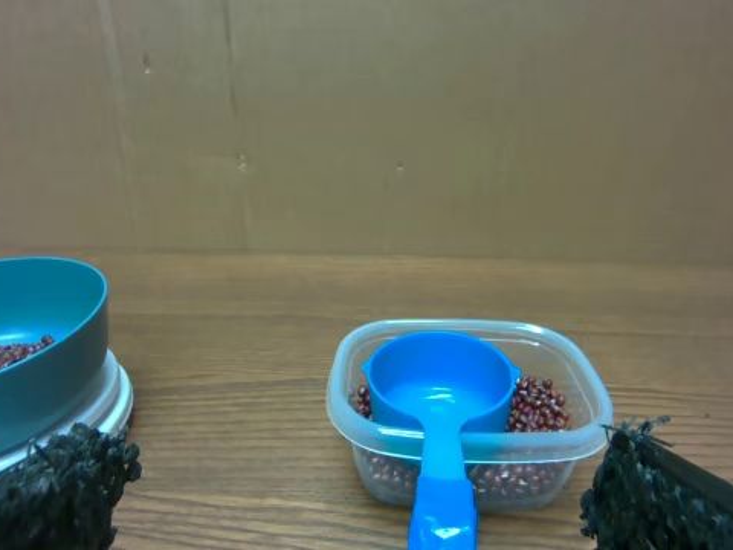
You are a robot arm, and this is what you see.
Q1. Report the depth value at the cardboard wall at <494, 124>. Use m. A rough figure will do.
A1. around 0.57 m

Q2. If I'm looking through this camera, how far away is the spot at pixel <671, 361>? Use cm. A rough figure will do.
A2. around 43 cm

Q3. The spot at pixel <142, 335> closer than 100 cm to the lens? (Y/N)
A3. Y

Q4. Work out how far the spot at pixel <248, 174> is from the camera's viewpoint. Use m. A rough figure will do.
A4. around 0.61 m

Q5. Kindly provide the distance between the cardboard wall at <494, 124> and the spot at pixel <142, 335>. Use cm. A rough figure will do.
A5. around 44 cm

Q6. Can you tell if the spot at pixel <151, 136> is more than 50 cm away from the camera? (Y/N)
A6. Y

